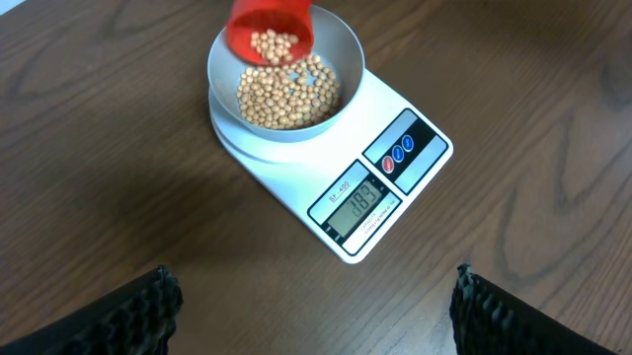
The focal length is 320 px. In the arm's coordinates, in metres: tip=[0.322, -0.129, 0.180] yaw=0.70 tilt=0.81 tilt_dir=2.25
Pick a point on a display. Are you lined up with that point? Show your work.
Display: at (365, 196)
Where the gripper would land, going straight down: (313, 295)
Gap right in the image: about 0.045 m
Gap up in the image: about 0.081 m
Image right, in the arm's axes = (cos(yaw), sin(yaw)) = (cos(0.70), sin(0.70)) = (0.765, 0.644)
Image up, in the arm's axes = (-sin(yaw), cos(yaw)) = (-0.644, 0.765)
Move = gap right * image right + gap up * image up = 0.045 * (0.765, 0.644) + 0.081 * (-0.644, 0.765) = (-0.018, 0.091) m
Goal = tip + move = (0.322, -0.129) + (-0.018, 0.091) = (0.304, -0.038) m
Length of the move = sqrt((-0.018)^2 + 0.091^2) = 0.093 m
Lined up (within 0.02 m)? 0.093 >= 0.02, so no
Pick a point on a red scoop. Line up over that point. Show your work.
Red scoop: at (247, 18)
Where the gripper would land, going straight down: (313, 295)
Gap right in the image: about -0.052 m
Gap up in the image: about 0.193 m
Image right, in the arm's axes = (cos(yaw), sin(yaw)) = (cos(0.70), sin(0.70)) = (0.765, 0.644)
Image up, in the arm's axes = (-sin(yaw), cos(yaw)) = (-0.644, 0.765)
Move = gap right * image right + gap up * image up = -0.052 * (0.765, 0.644) + 0.193 * (-0.644, 0.765) = (-0.164, 0.114) m
Goal = tip + move = (0.322, -0.129) + (-0.164, 0.114) = (0.158, -0.015) m
Length of the move = sqrt((-0.164)^2 + 0.114^2) = 0.200 m
Already lined up (within 0.02 m)? 0.200 >= 0.02, so no
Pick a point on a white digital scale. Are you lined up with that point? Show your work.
White digital scale: at (348, 177)
Where the gripper would land, going straight down: (313, 295)
Gap right in the image: about 0.029 m
Gap up in the image: about 0.098 m
Image right, in the arm's axes = (cos(yaw), sin(yaw)) = (cos(0.70), sin(0.70)) = (0.765, 0.644)
Image up, in the arm's axes = (-sin(yaw), cos(yaw)) = (-0.644, 0.765)
Move = gap right * image right + gap up * image up = 0.029 * (0.765, 0.644) + 0.098 * (-0.644, 0.765) = (-0.041, 0.094) m
Goal = tip + move = (0.322, -0.129) + (-0.041, 0.094) = (0.281, -0.035) m
Length of the move = sqrt((-0.041)^2 + 0.094^2) = 0.103 m
Lined up (within 0.02 m)? 0.103 >= 0.02, so no
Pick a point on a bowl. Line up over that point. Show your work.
Bowl: at (337, 43)
Where the gripper would land, going straight down: (313, 295)
Gap right in the image: about 0.018 m
Gap up in the image: about 0.202 m
Image right, in the arm's axes = (cos(yaw), sin(yaw)) = (cos(0.70), sin(0.70)) = (0.765, 0.644)
Image up, in the arm's axes = (-sin(yaw), cos(yaw)) = (-0.644, 0.765)
Move = gap right * image right + gap up * image up = 0.018 * (0.765, 0.644) + 0.202 * (-0.644, 0.765) = (-0.116, 0.166) m
Goal = tip + move = (0.322, -0.129) + (-0.116, 0.166) = (0.206, 0.037) m
Length of the move = sqrt((-0.116)^2 + 0.166^2) = 0.203 m
Already lined up (within 0.02 m)? 0.203 >= 0.02, so no
